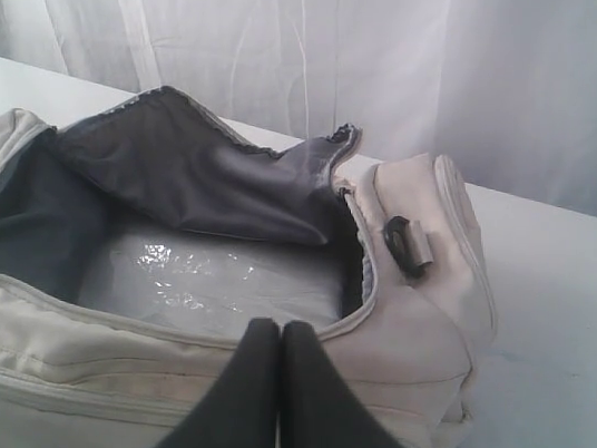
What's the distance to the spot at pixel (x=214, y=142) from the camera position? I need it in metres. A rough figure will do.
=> I'd estimate 0.65 metres.
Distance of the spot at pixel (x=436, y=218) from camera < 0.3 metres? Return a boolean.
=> False
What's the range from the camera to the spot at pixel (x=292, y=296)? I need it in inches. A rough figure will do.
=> Depth: 19 inches.
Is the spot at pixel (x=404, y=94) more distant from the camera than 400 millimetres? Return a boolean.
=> True
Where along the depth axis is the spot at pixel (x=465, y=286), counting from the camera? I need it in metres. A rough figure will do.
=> That's 0.35 metres.
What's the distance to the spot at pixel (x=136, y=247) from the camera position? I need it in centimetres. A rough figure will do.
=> I'd estimate 52 centimetres.
